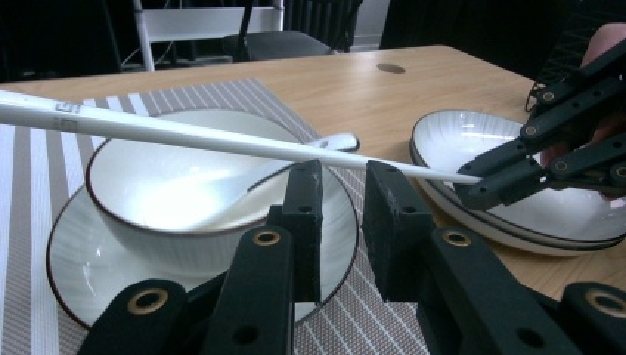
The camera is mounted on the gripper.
[request] Which of pixel (x=505, y=224) and pixel (x=319, y=31) is at the front, depth-wise?
[reply] Pixel (x=505, y=224).
[request] Which is more close to camera, pixel (x=28, y=269) or pixel (x=256, y=22)?
[reply] Pixel (x=28, y=269).
[request] From pixel (x=526, y=101), how far is pixel (x=384, y=243)? Roughly is fine.
[reply] 49 cm.
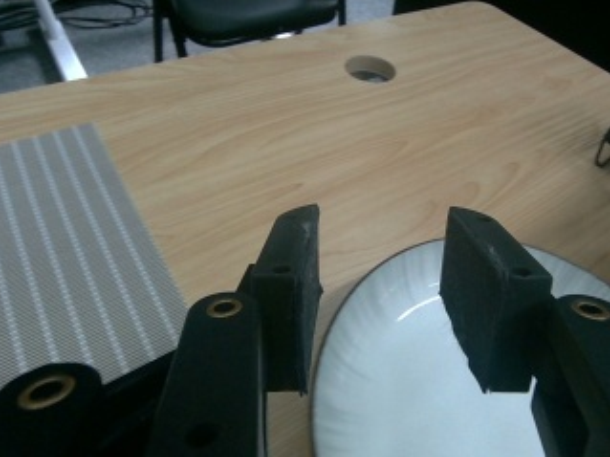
[request] Which of pixel (x=490, y=184) and pixel (x=104, y=373) is at the front, depth-wise?
[reply] Pixel (x=104, y=373).
[request] Which is more close to camera, pixel (x=419, y=348) or pixel (x=138, y=113)?
[reply] Pixel (x=419, y=348).
[request] From pixel (x=217, y=140), how far is pixel (x=490, y=184)? Roughly is fine.
[reply] 21 cm.
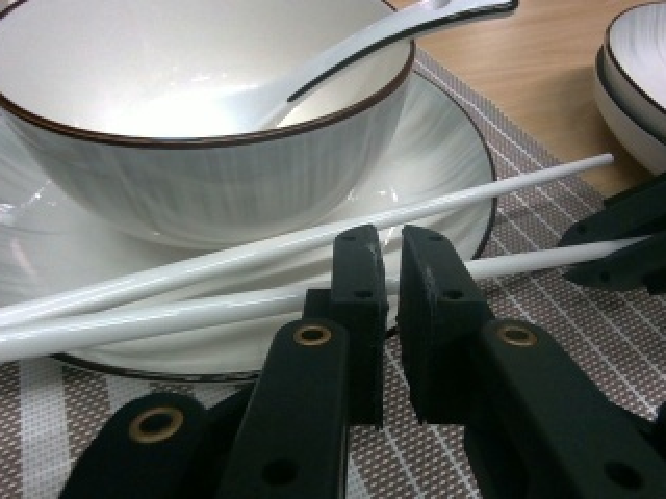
[request] Which of pixel (x=336, y=327) and pixel (x=652, y=192) is at the front, depth-wise?
[reply] Pixel (x=336, y=327).
[request] Which is more close to camera, pixel (x=325, y=46) or pixel (x=336, y=75)?
[reply] Pixel (x=336, y=75).
[request] From pixel (x=325, y=46), how far is pixel (x=242, y=225)? Roughly is fine.
[reply] 9 cm.
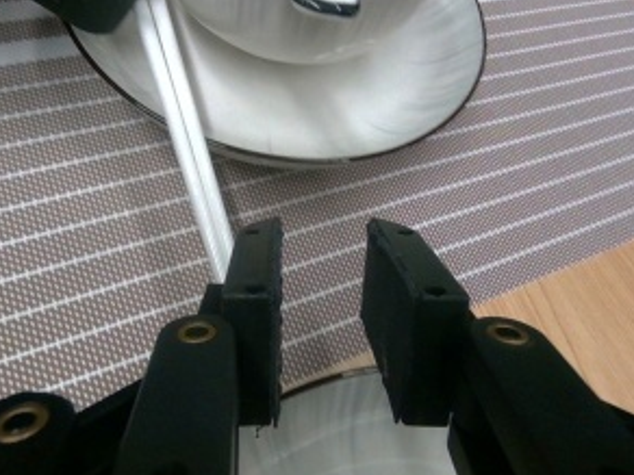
[request] Which of pixel (x=96, y=96) and pixel (x=155, y=293) is at the front, depth-wise?
[reply] Pixel (x=155, y=293).
[request] Which is more close to camera, pixel (x=606, y=35) or pixel (x=467, y=280)?
[reply] Pixel (x=467, y=280).
[request] From pixel (x=163, y=202), how far is pixel (x=155, y=293)? Roughly is fine.
[reply] 4 cm.
